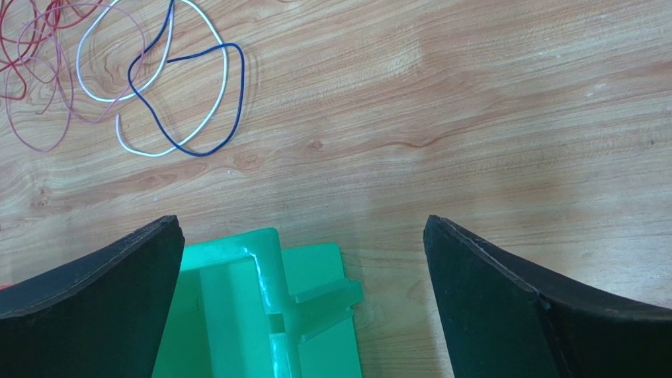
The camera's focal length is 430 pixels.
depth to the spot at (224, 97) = 27.4 cm
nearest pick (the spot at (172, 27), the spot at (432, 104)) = the spot at (432, 104)
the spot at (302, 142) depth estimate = 24.8 cm
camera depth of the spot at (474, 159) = 20.7 cm
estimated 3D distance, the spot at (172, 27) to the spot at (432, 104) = 20.1 cm
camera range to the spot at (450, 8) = 21.6 cm
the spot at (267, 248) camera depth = 15.8 cm
